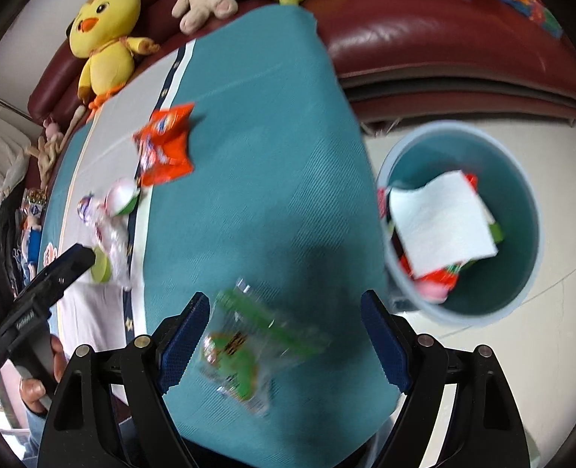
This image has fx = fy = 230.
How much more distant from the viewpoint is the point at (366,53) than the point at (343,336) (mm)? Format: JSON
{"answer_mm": 182}
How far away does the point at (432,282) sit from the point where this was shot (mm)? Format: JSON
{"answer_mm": 203}
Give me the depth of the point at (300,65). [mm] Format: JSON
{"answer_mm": 203}
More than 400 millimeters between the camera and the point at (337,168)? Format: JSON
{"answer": false}
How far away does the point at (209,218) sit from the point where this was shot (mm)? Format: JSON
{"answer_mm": 198}
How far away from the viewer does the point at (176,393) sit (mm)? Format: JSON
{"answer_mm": 171}
